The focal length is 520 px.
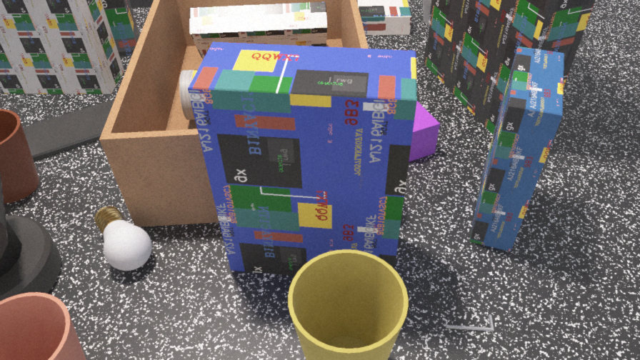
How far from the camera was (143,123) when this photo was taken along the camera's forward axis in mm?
567

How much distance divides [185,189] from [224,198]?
0.323 feet

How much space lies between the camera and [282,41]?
0.728 metres

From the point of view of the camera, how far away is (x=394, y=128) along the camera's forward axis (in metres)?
0.359

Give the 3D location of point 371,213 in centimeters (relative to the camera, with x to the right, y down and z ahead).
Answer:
(4.2, 2.7, 42.2)

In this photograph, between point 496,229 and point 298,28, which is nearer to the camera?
point 496,229

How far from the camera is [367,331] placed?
0.431 meters

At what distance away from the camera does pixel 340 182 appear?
0.402 metres

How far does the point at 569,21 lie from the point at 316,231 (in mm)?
337

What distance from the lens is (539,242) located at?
521 millimetres

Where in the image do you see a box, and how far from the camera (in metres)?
(259,25), 0.696 metres

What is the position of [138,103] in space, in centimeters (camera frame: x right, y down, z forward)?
(-19.5, -8.2, 55.6)

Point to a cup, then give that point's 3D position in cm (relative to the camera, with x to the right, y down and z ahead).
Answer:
[347,306], at (2.3, 10.4, 42.2)

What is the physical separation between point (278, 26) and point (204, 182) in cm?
28.8

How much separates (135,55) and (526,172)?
16.59 inches

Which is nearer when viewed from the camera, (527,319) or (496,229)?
(527,319)

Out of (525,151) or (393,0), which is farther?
(393,0)

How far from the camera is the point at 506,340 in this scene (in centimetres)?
44.5

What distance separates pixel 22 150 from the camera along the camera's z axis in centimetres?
55.2
